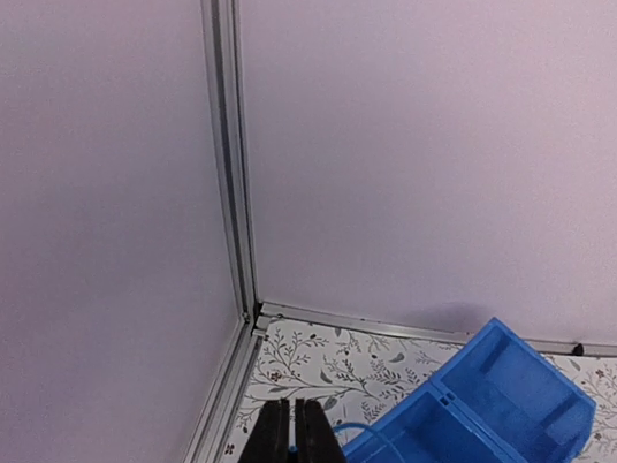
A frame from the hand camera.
What is the Euclidean distance between the surface at (114,405) and the surface at (113,264) (inches)?
roughly 5.5 inches
Quick one: the surface at (114,405) nearer the lens than the surface at (459,83)? Write 1 for yes and 0 for no.
1
How far is the surface at (400,97) from where the picture was taken (inches)?
roughly 16.0 inches
Please tell me the depth of the surface at (589,215) as seen from the camera. Give it in inches.
roughly 17.4 inches
